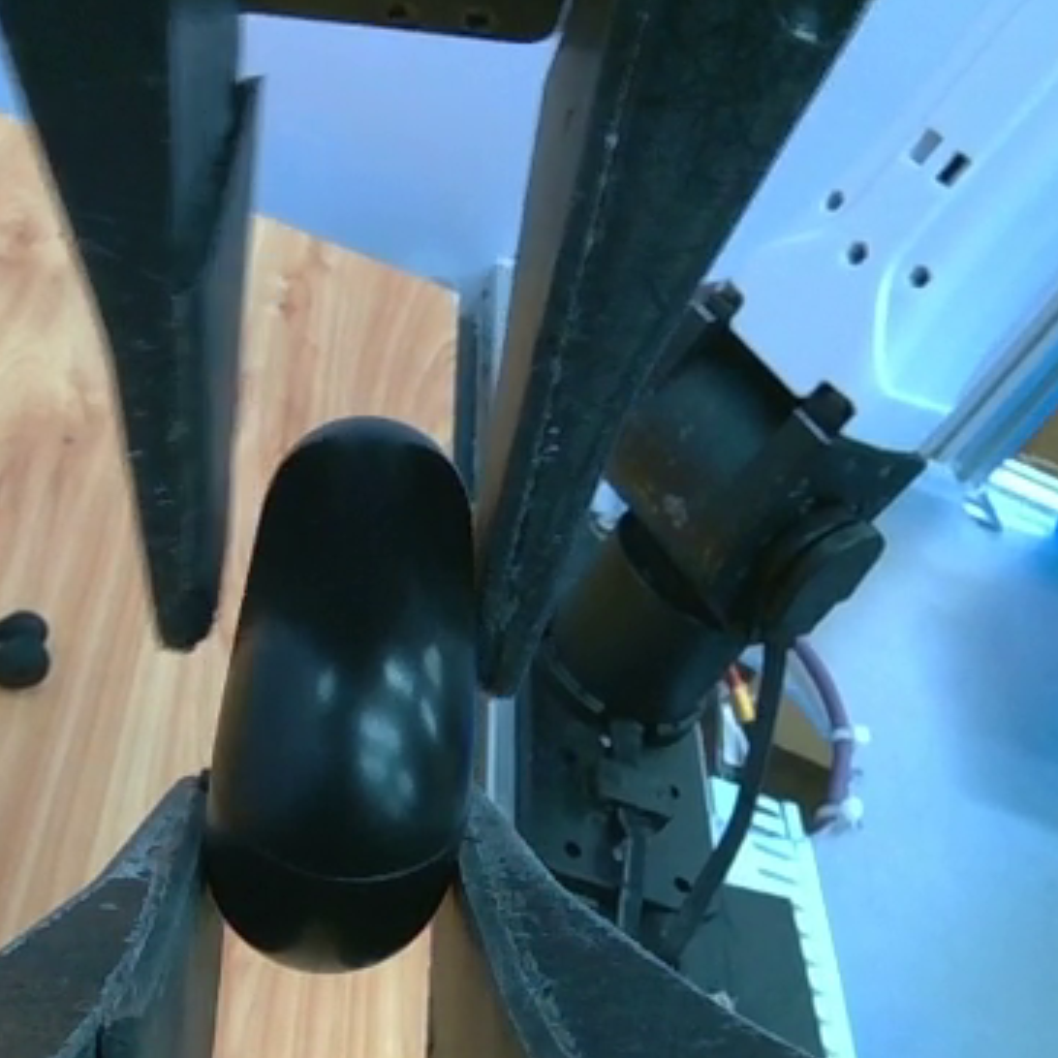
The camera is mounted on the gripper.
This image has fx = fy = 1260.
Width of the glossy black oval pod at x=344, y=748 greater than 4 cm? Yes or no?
No.
